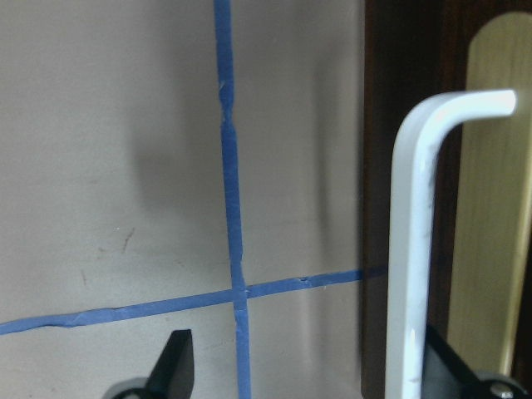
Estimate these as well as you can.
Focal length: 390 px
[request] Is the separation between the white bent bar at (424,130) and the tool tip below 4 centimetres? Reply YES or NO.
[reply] NO.
